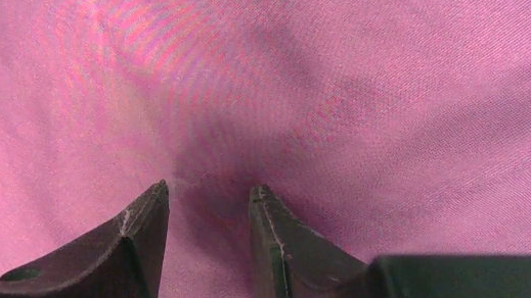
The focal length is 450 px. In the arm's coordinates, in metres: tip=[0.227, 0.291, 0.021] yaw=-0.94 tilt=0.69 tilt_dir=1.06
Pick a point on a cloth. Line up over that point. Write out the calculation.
Cloth: at (373, 50)
Where the gripper would land: (215, 184)
Gap right in the image ~ 0.051 m
Gap up in the image ~ 0.047 m
Image right, in the arm's axes = (cos(yaw), sin(yaw)) = (cos(-0.94), sin(-0.94)) = (0.590, -0.808)
Image up, in the arm's axes = (-sin(yaw), cos(yaw)) = (0.808, 0.590)
Move = gap right * image right + gap up * image up = 0.051 * (0.590, -0.808) + 0.047 * (0.808, 0.590) = (0.068, -0.013) m
Target = tip + move = (0.227, 0.291) + (0.068, -0.013) = (0.295, 0.278) m
Distance to move = sqrt(0.068**2 + (-0.013)**2) = 0.069 m
Already lined up (within 0.02 m)? 0.069 >= 0.02, so no
